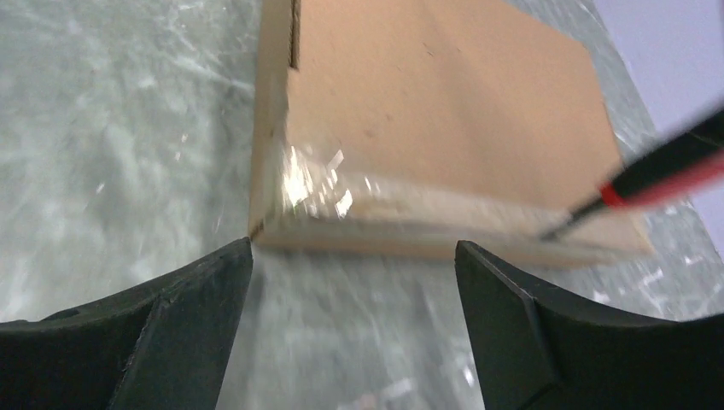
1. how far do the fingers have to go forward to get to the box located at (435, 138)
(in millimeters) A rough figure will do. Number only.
63
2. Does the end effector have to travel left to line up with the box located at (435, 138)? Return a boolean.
false
